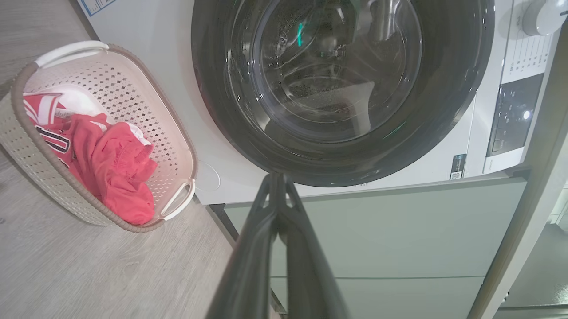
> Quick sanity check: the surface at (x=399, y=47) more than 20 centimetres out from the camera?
Yes
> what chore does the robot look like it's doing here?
probably loading laundry into the washer
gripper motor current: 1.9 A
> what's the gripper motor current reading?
1.9 A
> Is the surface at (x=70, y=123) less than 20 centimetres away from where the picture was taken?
No
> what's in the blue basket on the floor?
the basket is actually pinkish-beige, and it has red and white clothes in it.
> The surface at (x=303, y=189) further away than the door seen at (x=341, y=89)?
Yes
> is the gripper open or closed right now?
looks closed
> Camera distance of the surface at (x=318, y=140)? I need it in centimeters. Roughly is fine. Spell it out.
Fifty centimetres
